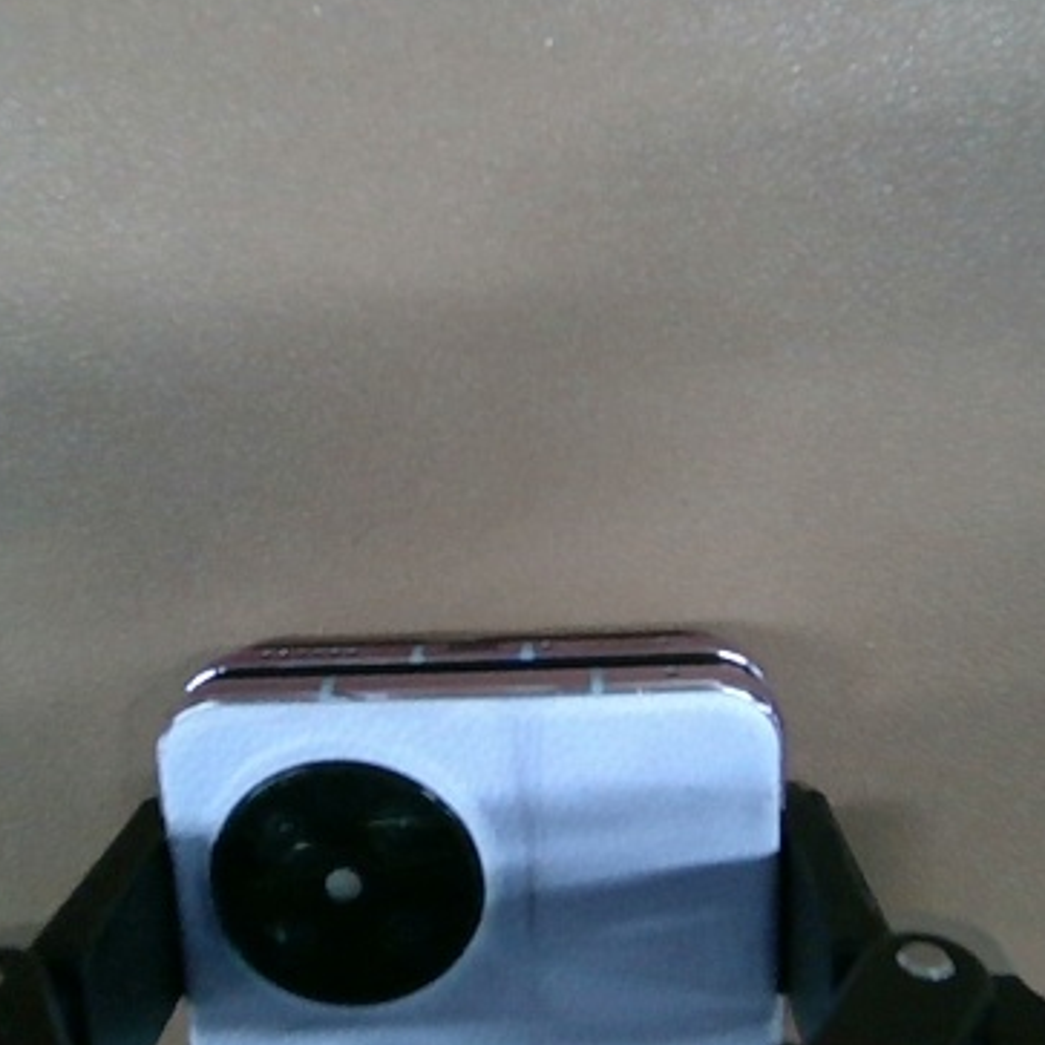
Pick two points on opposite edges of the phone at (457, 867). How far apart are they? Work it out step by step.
True size ~ 7.2 cm
Edge pixels: (177, 867), (775, 867)
Size in pixels = 775 - 177 = 598 px
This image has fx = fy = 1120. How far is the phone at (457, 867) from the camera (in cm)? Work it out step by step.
Distance = focal length * true size / size in pixels = 1120 * 7.2 / 598 = 13.5 cm
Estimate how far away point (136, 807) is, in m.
0.15
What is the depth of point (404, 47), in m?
0.13
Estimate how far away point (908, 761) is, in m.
0.15
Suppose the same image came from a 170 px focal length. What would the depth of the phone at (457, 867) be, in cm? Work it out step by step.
Distance = focal length * true size / size in pixels = 170 * 7.2 / 598 = 2.0 cm
